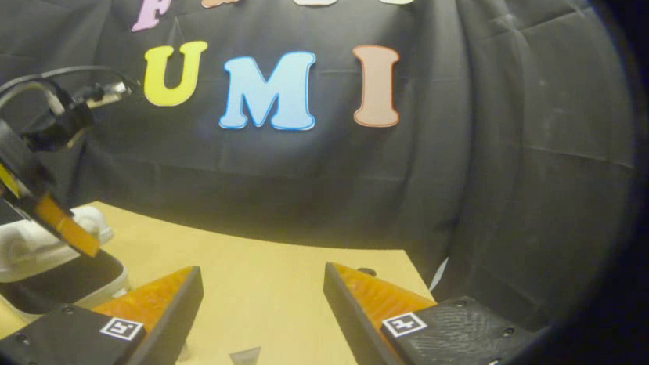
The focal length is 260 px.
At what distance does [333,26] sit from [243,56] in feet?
1.167

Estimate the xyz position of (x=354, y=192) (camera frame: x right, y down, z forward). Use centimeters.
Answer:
(9.8, 3.7, 81.6)

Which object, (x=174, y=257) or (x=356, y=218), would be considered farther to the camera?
(x=356, y=218)

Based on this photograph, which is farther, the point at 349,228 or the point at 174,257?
the point at 349,228

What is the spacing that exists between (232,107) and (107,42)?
3.045ft

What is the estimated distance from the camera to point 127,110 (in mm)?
795

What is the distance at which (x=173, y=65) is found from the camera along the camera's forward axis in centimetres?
77.4

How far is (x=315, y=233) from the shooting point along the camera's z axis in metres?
0.845

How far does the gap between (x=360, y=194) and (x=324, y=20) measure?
70.7 centimetres

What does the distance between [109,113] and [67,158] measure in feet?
1.094

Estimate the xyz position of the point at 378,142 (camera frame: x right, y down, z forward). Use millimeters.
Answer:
(178, -141, 789)

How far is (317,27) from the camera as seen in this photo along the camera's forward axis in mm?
736

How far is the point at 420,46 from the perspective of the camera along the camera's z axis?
0.733 m

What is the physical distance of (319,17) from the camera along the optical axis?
2.395ft

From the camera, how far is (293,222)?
33.13 inches

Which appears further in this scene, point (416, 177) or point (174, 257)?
point (416, 177)

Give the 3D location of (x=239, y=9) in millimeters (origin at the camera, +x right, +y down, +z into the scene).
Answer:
(-297, -787, 731)

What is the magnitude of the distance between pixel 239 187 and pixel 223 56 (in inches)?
22.16

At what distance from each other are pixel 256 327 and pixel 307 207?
50.8 centimetres

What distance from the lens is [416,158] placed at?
0.790 m

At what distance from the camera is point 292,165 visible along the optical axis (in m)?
0.810
